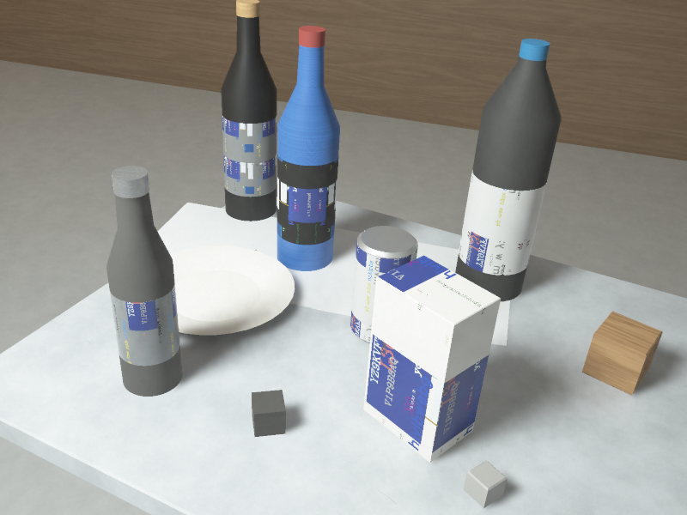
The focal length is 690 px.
Prompt: how far away is the spot at x=56, y=312 from the camera in this shot
Response: 197.9 cm.

Prompt: how far away is the plate at x=228, y=289 from the camera in this shot
Response: 85.0 cm.

Prompt: how far away is the bottle at x=307, y=163 from the camera in this shot
Response: 82.3 cm.

Prompt: how far away is the block at x=268, y=413 from the camera in this shot
Response: 64.0 cm.

Prompt: how far away is the spot at x=255, y=220 from the camera in this shot
Response: 101.1 cm.

Prompt: how far away is the spot at x=200, y=346 from the camera in this shot
Response: 76.2 cm.

Prompt: Work out how far the spot at x=610, y=372 is from the camera's viewpoint.
Response: 73.7 cm.

